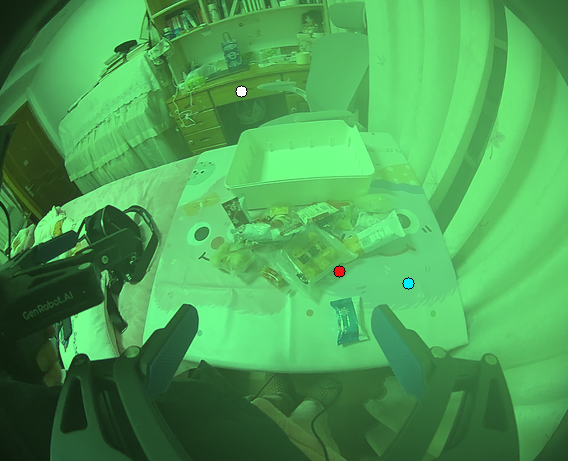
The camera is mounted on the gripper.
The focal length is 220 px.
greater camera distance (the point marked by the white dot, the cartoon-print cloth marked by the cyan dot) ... point marked by the white dot
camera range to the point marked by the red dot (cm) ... 39.2
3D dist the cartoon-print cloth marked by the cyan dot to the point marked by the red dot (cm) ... 13.7
